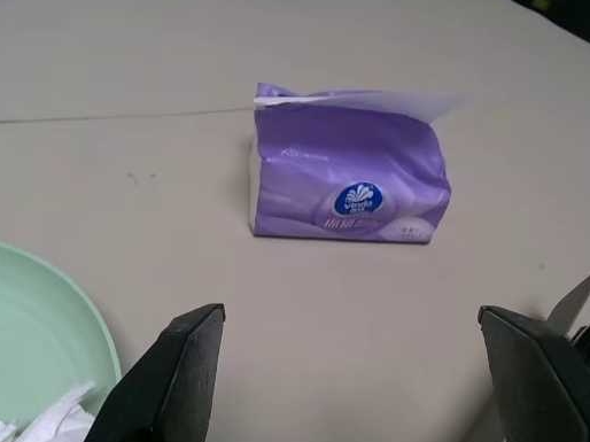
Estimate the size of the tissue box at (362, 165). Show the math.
Actual span ~ 11.2 cm
Edge pixels: (252, 159), (444, 171)
Apparent span = sqrt((444 - 252)**2 + (171 - 159)**2) = 192 px
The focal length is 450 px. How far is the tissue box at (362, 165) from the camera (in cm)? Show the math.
Depth = focal length * actual span / apparent span = 450 * 11.2 / 192 = 26.2 cm
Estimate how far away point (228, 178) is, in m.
0.31
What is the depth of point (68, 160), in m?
0.29
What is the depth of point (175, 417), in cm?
8.3
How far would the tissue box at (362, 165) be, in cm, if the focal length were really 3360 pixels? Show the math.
Depth = focal length * actual span / apparent span = 3360 * 11.2 / 192 = 196.0 cm
